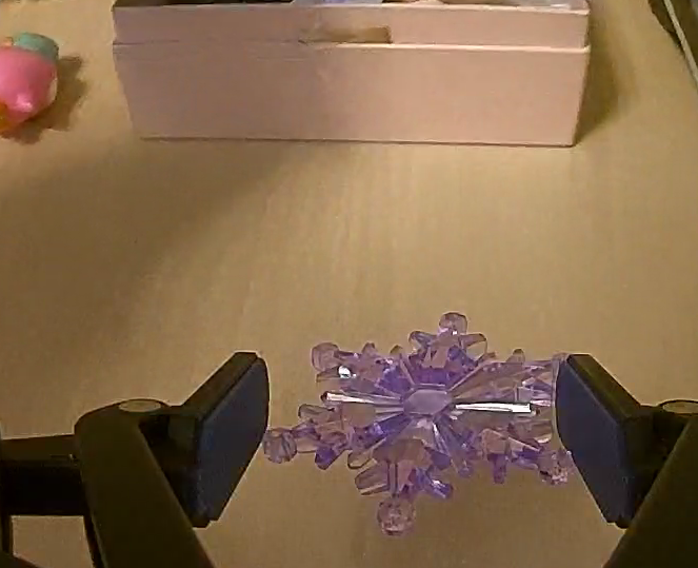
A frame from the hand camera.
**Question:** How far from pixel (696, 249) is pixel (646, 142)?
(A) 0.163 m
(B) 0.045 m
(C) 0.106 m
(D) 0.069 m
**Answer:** (D)

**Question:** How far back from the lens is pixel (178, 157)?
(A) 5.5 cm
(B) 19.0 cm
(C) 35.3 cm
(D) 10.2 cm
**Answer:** (C)

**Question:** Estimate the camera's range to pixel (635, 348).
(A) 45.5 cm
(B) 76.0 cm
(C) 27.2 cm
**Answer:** (C)

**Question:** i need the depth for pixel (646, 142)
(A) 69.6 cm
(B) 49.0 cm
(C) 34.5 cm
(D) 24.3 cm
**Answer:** (C)

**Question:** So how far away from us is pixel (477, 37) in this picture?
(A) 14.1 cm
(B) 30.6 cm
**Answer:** (B)

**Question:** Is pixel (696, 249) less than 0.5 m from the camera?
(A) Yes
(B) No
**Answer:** (A)

